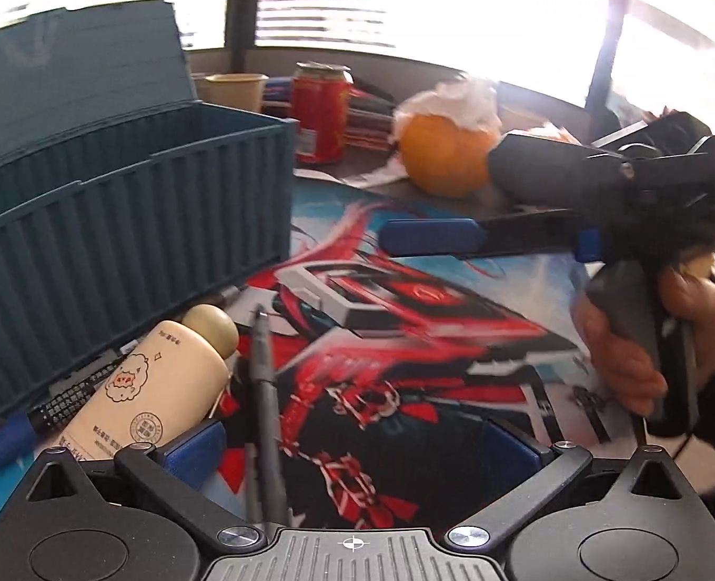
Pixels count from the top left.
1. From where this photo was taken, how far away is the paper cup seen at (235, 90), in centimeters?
41
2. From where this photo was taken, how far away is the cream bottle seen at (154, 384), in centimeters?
13
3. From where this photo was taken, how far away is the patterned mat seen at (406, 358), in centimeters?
20
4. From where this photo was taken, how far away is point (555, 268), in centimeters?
31
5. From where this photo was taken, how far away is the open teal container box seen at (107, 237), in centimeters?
15
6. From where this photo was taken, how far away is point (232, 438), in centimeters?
15
